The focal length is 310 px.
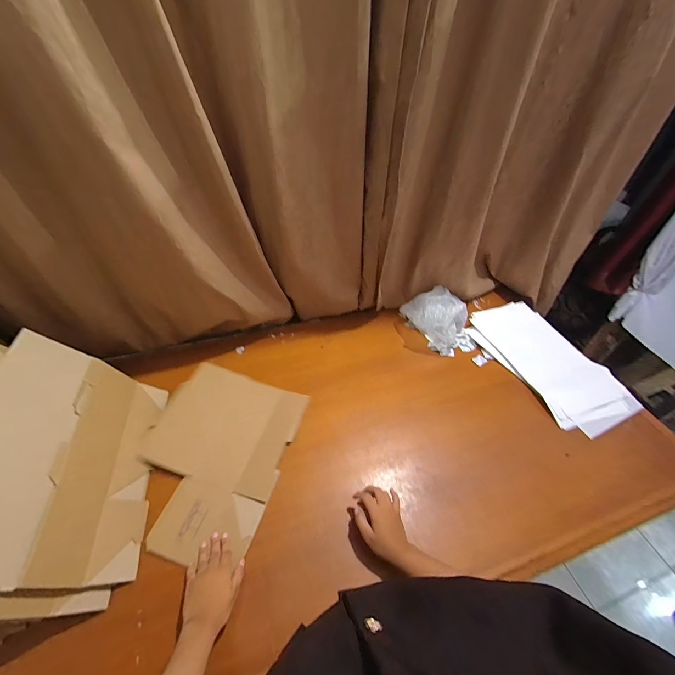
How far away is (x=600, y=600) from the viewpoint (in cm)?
105.0

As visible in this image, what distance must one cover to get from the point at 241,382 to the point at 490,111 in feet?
2.73

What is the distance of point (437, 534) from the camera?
58.3cm

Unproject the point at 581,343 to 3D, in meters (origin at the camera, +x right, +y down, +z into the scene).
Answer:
(1.453, 0.038, 1.823)

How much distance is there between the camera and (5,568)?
42.6 cm

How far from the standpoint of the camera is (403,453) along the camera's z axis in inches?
28.12

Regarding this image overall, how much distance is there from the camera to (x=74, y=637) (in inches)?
18.91

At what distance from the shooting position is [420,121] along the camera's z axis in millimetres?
617

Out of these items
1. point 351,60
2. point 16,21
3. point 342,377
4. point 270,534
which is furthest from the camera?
point 342,377

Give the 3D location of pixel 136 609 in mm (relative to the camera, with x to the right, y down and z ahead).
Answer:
(-335, 455, 512)

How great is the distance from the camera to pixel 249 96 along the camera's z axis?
51.3 centimetres

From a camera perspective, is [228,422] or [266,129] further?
[228,422]

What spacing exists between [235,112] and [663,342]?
123.5 centimetres

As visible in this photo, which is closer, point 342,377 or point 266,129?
point 266,129

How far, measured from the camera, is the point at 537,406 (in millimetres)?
777

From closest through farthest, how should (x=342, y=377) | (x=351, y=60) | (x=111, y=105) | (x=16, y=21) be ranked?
1. (x=16, y=21)
2. (x=111, y=105)
3. (x=351, y=60)
4. (x=342, y=377)

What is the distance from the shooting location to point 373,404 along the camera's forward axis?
0.81m

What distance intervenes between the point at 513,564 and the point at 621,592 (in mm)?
955

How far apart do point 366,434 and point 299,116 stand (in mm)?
681

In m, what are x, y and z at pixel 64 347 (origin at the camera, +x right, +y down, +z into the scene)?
(-0.565, 0.021, 0.633)

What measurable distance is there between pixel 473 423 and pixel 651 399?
4.162 feet

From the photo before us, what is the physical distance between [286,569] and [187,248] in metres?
0.65
